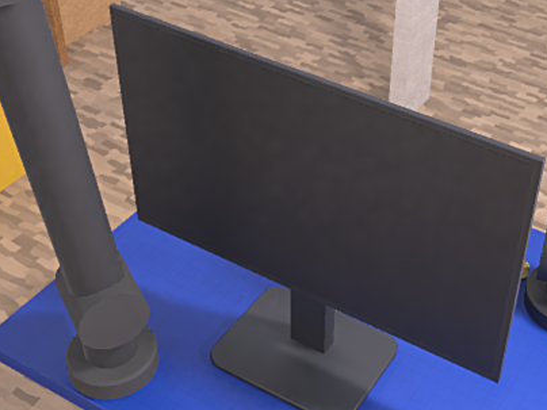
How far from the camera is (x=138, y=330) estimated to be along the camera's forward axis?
123.9cm

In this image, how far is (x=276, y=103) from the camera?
3.554ft

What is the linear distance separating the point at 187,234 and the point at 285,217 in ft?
0.629

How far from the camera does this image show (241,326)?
136.4cm

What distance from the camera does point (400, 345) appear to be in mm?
1343

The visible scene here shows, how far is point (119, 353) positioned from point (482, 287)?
0.488m

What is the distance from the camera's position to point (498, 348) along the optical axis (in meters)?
1.104

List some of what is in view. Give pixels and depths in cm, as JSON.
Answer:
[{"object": "monitor", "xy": [325, 214], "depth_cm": 114.3}]

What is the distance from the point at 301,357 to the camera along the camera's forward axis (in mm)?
1319

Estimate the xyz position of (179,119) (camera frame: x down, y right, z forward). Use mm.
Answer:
(-105, -115, 1198)

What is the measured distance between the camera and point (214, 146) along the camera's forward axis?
46.79 inches

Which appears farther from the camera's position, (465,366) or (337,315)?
(337,315)

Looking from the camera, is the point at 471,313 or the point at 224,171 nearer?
the point at 471,313

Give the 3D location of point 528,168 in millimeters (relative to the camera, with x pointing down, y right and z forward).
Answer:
(-36, 252, 931)

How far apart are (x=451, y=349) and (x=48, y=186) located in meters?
0.504

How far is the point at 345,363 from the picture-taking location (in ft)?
4.296

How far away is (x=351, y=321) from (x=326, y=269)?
0.191m
